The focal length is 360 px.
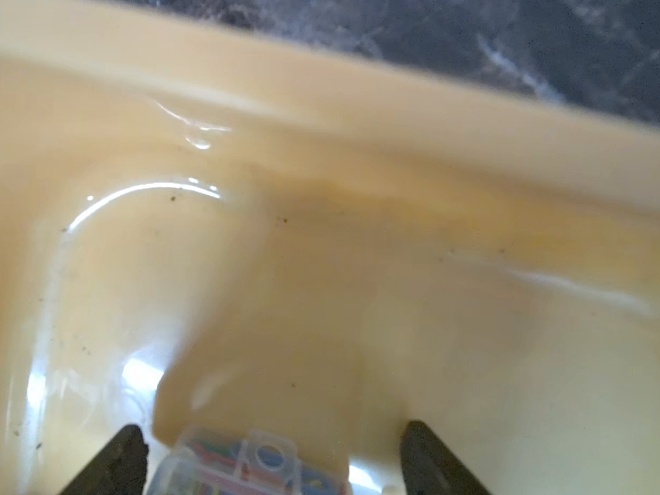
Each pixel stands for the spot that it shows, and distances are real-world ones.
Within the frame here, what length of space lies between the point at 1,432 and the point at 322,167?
11.3 cm

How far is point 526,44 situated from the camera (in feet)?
0.306

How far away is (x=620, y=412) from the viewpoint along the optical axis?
10.5cm

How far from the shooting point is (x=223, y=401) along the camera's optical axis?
98 millimetres

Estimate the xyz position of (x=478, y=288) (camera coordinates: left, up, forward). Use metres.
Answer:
(-0.036, -0.009, 0.097)

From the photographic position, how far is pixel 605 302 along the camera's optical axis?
0.100 m

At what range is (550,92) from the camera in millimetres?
95

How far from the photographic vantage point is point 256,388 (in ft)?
0.320

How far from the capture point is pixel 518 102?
0.095 m

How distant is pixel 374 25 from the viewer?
90 mm

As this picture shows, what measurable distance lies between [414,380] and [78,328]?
3.66 inches

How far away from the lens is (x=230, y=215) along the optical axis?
0.294 feet

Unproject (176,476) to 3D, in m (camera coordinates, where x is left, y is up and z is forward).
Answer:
(0.037, -0.051, 0.082)

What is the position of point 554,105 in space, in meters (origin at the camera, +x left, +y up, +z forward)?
(-0.053, 0.032, 0.096)

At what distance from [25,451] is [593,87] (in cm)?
17.8

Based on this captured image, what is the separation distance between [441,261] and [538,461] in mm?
57

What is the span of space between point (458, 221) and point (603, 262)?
0.036 metres

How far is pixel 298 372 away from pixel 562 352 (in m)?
0.067
